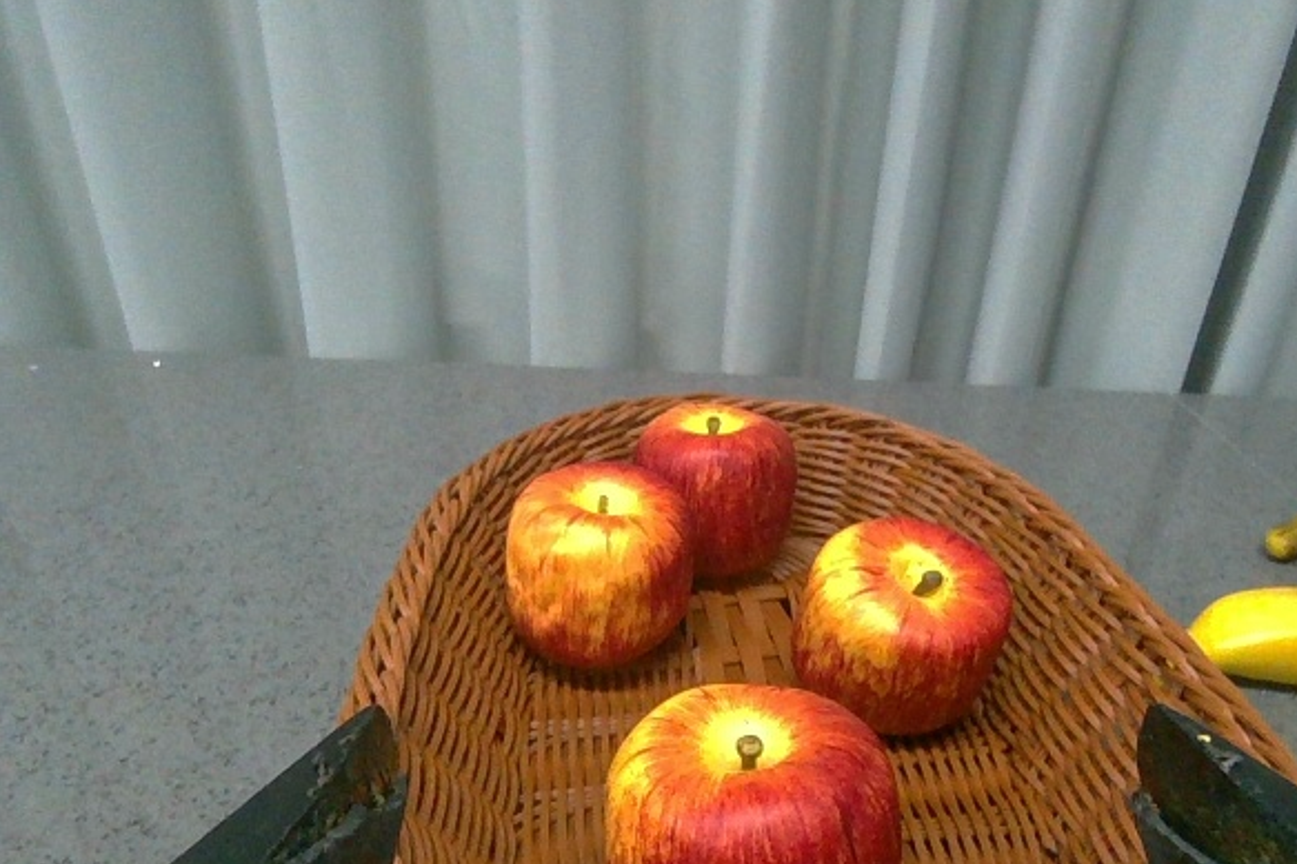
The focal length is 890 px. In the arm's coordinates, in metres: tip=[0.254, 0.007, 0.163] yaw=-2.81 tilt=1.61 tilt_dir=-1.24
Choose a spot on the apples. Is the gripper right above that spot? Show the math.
Apples: pixel (751, 842)
Spot straight below the gripper: below the picture
Error right in the picture ≈ 0.011 m
Error up in the picture ≈ 0.057 m
Picture right, in the arm's axes = (cos(yaw), sin(yaw)) = (cos(-2.81), sin(-2.81)) = (-0.946, -0.326)
Picture up, in the arm's axes = (-sin(yaw), cos(yaw)) = (0.326, -0.946)
Move = error right × picture right + error up × picture up = 0.011 × (-0.946, -0.326) + 0.057 × (0.326, -0.946) = (0.008, -0.058) m
Goal = tip + move = (0.254, 0.007) + (0.008, -0.058) = (0.262, -0.051) m
Length of the move = √(0.008² + (-0.058)²) = 0.059 m
Lined up (within 0.02 m)? 0.059 ≥ 0.02, so no
